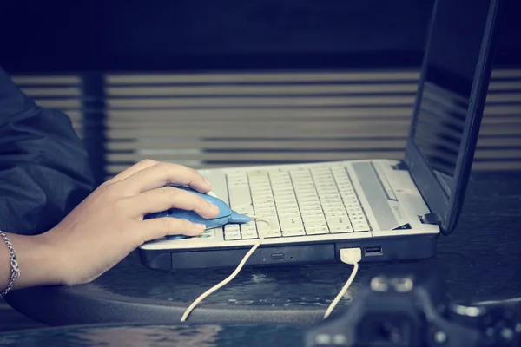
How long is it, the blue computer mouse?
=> 8.6 cm
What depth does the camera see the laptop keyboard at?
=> 99.9 cm
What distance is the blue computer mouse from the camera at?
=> 94.4 cm
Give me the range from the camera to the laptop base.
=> 92.0 cm
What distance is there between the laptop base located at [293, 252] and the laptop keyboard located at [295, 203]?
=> 8.7 cm
